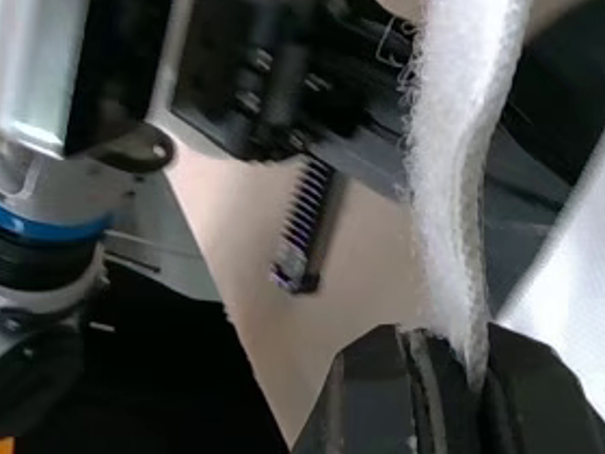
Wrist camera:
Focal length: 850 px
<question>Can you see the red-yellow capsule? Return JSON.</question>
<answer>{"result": false}</answer>
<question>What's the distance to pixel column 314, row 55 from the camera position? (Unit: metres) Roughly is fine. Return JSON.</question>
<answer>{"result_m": 0.19}</answer>
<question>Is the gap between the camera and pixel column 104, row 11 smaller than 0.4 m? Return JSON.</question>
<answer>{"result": true}</answer>
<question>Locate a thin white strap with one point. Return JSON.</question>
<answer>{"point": [489, 70]}</answer>
